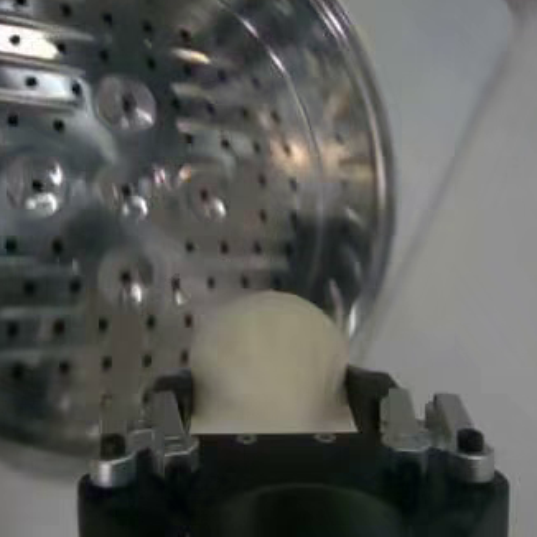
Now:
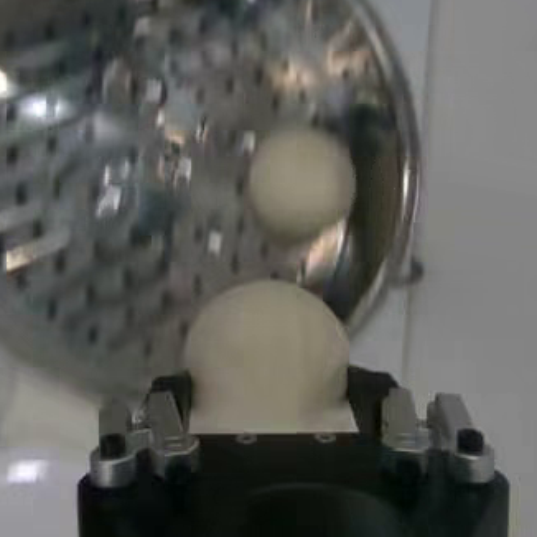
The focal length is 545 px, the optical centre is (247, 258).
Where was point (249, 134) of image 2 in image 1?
[218, 198]
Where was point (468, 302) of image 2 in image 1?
hidden
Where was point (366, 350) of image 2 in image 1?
hidden
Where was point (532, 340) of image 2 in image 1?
hidden
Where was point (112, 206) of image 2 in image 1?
[47, 207]
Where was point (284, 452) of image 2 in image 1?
on the gripper
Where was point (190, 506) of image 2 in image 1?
on the gripper
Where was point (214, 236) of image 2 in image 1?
[142, 287]
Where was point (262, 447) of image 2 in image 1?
on the gripper
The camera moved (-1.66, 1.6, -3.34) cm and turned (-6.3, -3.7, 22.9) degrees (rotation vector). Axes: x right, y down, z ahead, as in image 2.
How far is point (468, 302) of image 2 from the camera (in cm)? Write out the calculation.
In image 1: hidden, so can't triangulate
Depth ≈ 60.4 cm
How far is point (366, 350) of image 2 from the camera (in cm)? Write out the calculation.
In image 1: hidden, so can't triangulate
Depth ≈ 55.9 cm
